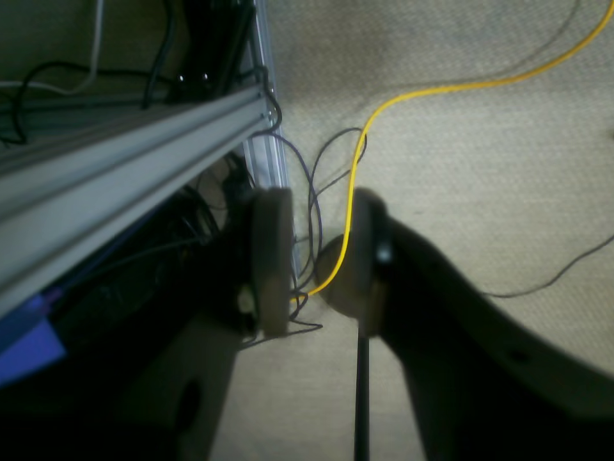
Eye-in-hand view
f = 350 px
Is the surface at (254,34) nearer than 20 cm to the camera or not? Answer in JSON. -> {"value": false}
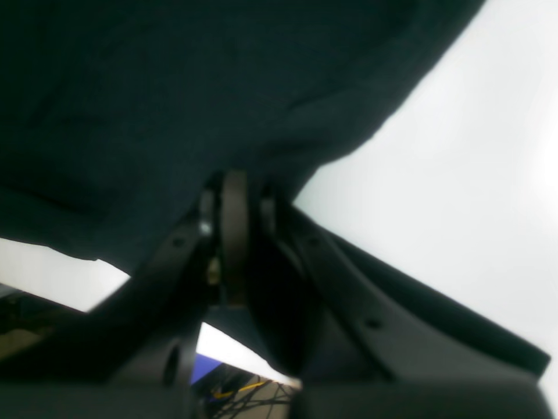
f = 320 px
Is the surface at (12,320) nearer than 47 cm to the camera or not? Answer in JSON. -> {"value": false}
